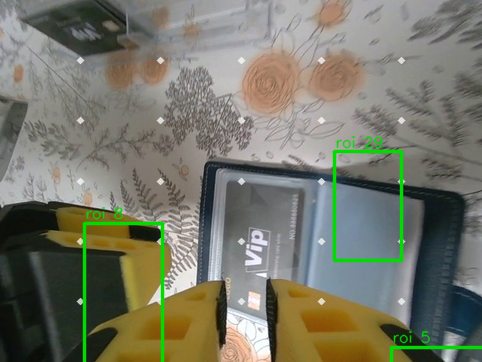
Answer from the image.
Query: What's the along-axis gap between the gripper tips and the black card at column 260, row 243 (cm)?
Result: approximately 8.6 centimetres
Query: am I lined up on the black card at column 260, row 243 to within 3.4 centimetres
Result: no
